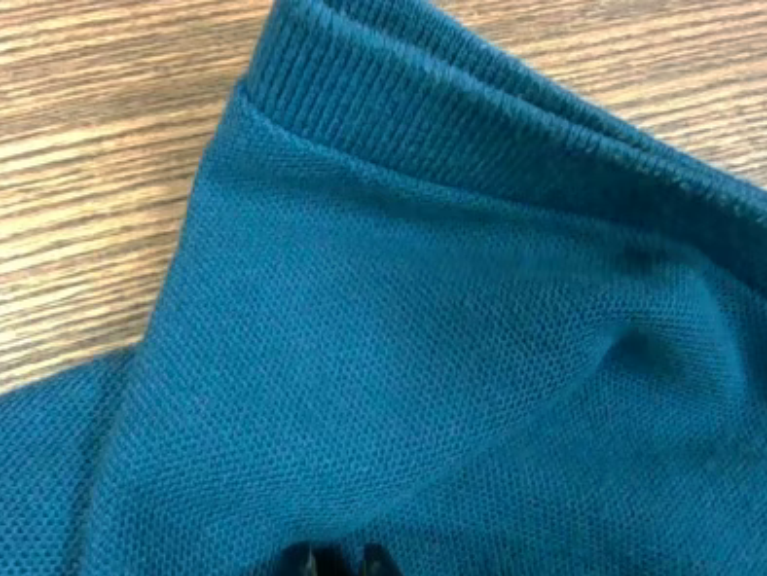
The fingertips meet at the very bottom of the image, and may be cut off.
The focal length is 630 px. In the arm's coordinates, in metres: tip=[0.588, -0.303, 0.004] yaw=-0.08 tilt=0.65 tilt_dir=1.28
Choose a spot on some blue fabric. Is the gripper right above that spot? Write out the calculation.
Blue fabric: at (522, 357)
Spot straight below the gripper: (338, 574)
Error right in the picture ≈ 0.028 m
Error up in the picture ≈ 0.033 m
Picture right, in the arm's axes = (cos(yaw), sin(yaw)) = (cos(-0.08), sin(-0.08)) = (0.997, -0.080)
Picture up, in the arm's axes = (-sin(yaw), cos(yaw)) = (0.080, 0.997)
Move = error right × picture right + error up × picture up = 0.028 × (0.997, -0.080) + 0.033 × (0.080, 0.997) = (0.031, 0.031) m
Target = tip + move = (0.588, -0.303) + (0.031, 0.031) = (0.619, -0.272) m
Distance to move = √(0.031² + 0.031²) = 0.044 m
Lined up (within 0.02 m)? 0.044 ≥ 0.02, so no
